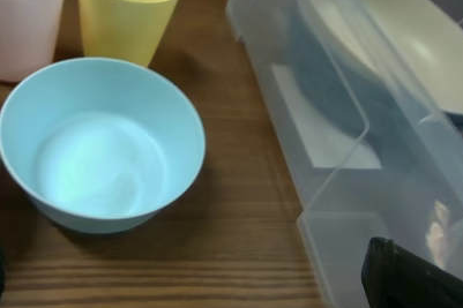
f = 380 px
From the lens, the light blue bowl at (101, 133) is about 27.2 centimetres away.
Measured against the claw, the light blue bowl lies left.
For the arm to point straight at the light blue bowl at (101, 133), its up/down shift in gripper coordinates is 5.4 centimetres down.
